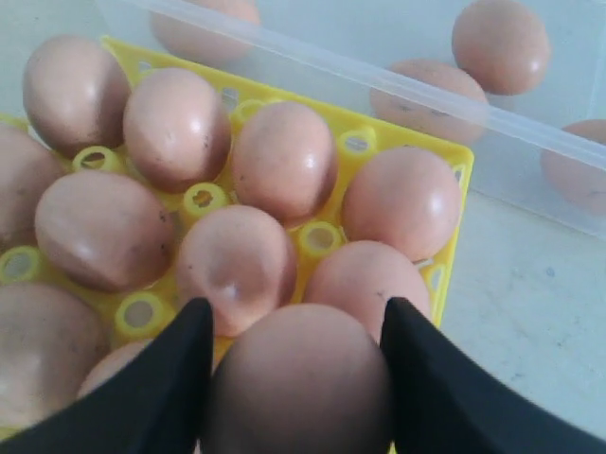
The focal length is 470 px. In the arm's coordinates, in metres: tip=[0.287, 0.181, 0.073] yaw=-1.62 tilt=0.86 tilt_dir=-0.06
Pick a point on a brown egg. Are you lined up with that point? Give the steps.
Brown egg: at (298, 378)
Spot straight below the gripper: (299, 332)
Gap right in the picture ≈ -0.001 m
Gap up in the picture ≈ -0.015 m
Picture right, in the arm's axes = (cos(yaw), sin(yaw)) = (cos(-1.62), sin(-1.62)) = (-0.049, -0.999)
Picture up, in the arm's axes = (-sin(yaw), cos(yaw)) = (0.999, -0.049)
Move = gap right × picture right + gap up × picture up = -0.001 × (-0.049, -0.999) + (-0.015) × (0.999, -0.049) = (-0.015, 0.002) m
Goal = tip + move = (0.287, 0.181) + (-0.015, 0.002) = (0.272, 0.183) m
Length of the move = √((-0.015)² + 0.002²) = 0.015 m
Lined up (within 0.02 m)? 0.015 < 0.02, so yes
